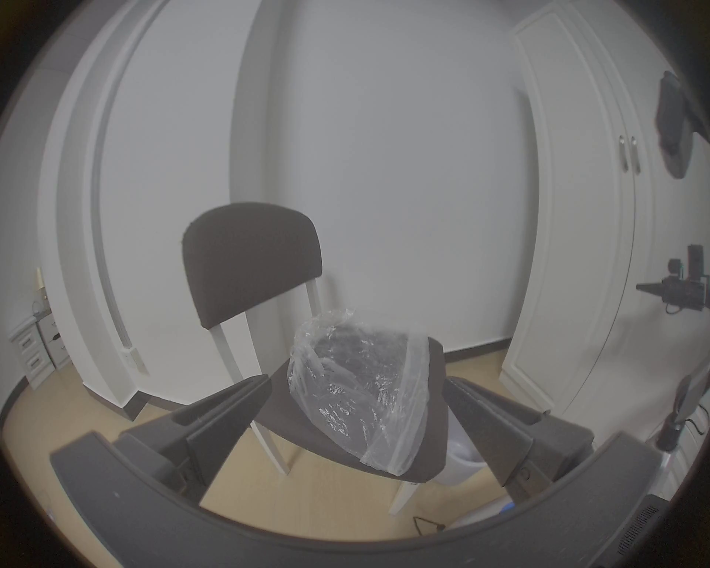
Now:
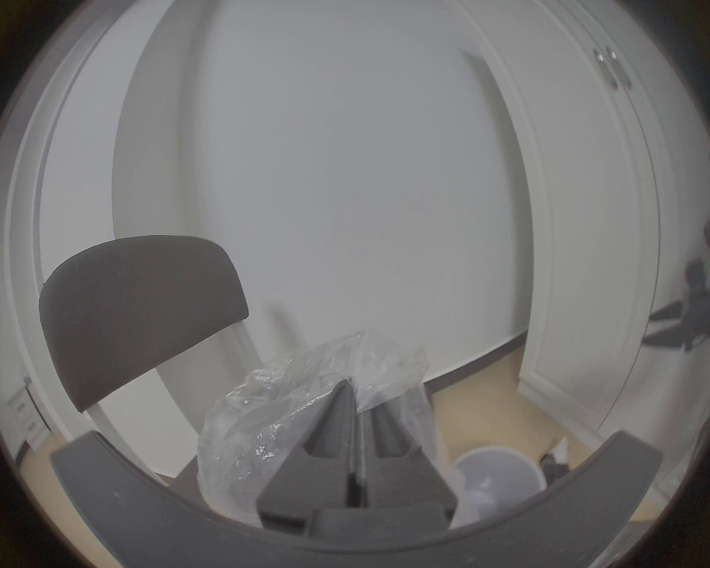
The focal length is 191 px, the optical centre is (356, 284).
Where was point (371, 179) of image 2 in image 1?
[421, 190]
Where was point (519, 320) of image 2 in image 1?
[510, 326]
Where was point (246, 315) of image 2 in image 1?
[320, 274]
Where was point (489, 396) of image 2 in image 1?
[474, 378]
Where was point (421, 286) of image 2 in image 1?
[440, 278]
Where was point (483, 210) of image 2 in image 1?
[500, 230]
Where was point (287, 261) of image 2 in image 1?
[347, 239]
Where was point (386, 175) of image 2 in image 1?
[433, 189]
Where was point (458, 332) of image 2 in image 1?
[460, 321]
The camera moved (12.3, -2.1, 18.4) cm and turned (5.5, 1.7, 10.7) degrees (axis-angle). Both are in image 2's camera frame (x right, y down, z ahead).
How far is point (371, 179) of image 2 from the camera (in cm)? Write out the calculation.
In image 1: (421, 190)
Lens distortion: too large to triangulate
Depth by eye ≈ 54.4 cm
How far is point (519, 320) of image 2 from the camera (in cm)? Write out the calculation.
In image 1: (510, 326)
Lens distortion: too large to triangulate
Depth by eye ≈ 79.8 cm
